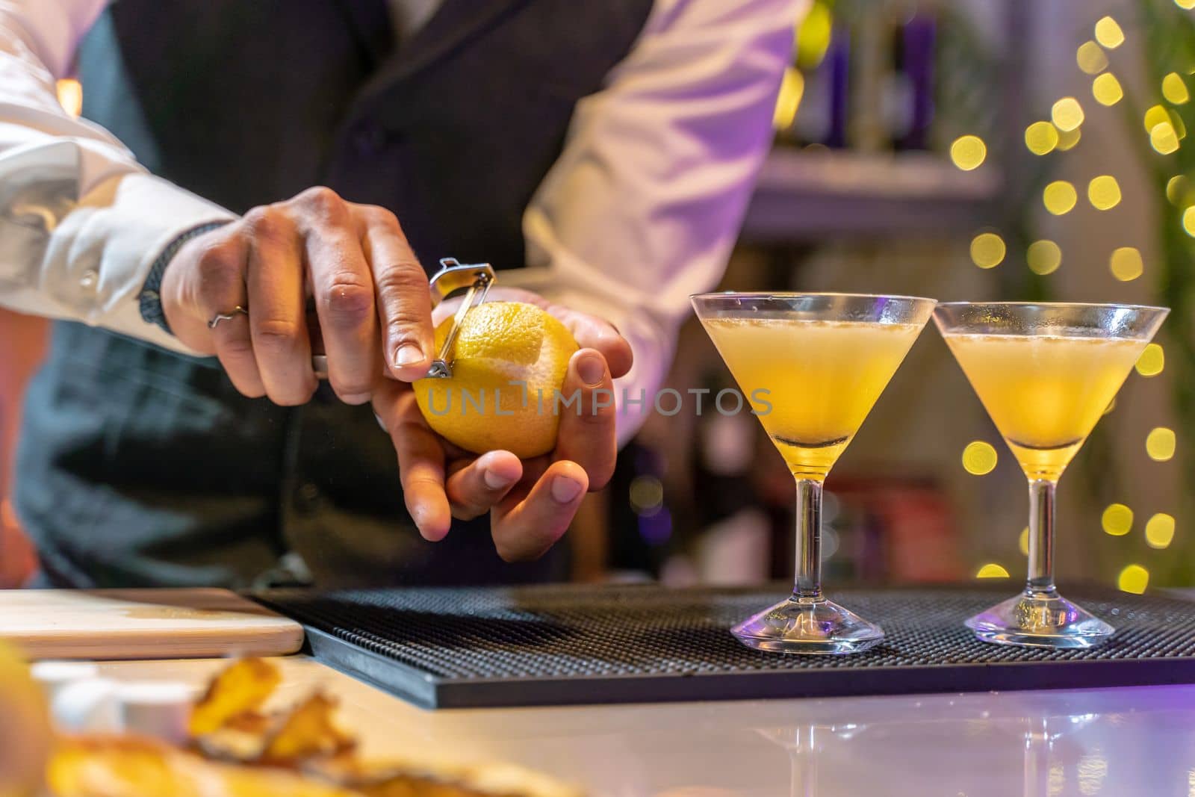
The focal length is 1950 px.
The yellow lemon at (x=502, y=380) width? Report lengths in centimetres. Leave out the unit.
7.1
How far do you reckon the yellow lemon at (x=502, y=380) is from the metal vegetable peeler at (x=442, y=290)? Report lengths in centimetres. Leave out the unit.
8.1
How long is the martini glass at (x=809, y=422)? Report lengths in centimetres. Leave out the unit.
15.9
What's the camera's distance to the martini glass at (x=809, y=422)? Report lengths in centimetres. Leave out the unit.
89.4
